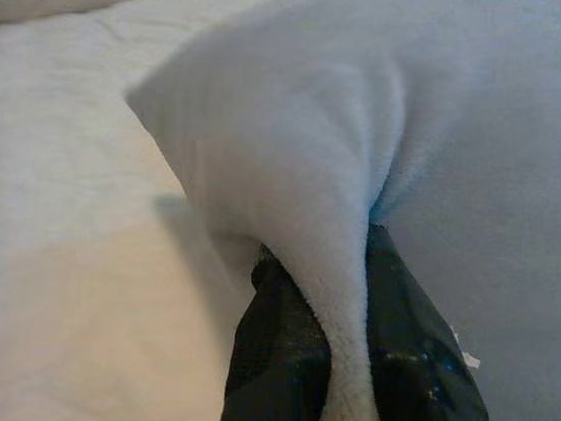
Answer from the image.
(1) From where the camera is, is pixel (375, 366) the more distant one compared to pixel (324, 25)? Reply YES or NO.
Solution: NO
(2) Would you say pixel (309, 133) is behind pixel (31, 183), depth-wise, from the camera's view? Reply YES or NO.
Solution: NO
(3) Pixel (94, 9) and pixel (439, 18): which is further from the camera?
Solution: pixel (94, 9)
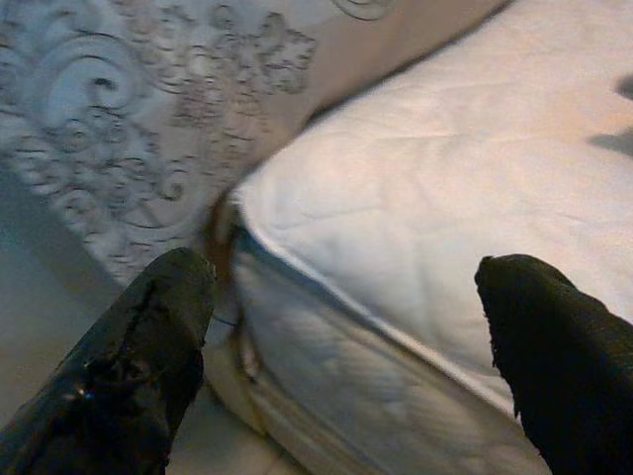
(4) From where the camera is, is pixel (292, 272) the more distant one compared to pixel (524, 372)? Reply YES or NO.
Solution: YES
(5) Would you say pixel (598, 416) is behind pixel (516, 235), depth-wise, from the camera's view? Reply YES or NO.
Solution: NO
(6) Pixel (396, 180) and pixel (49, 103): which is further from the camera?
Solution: pixel (396, 180)
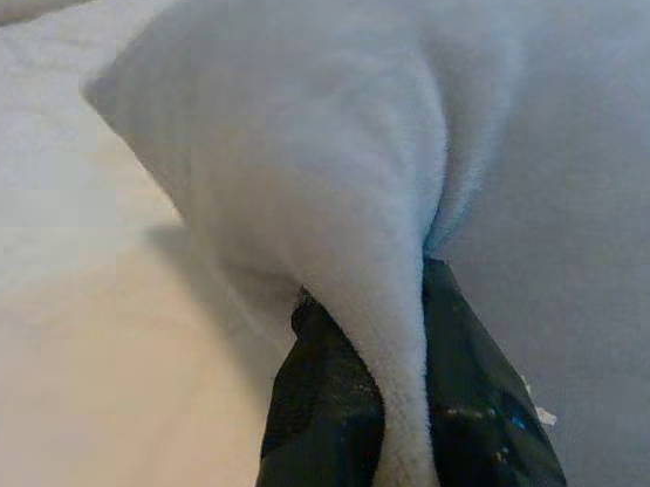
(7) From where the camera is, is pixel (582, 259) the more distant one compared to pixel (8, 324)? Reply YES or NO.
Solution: NO
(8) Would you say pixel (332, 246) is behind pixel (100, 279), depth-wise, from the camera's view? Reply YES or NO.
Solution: NO
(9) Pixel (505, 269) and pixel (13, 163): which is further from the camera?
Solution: pixel (13, 163)
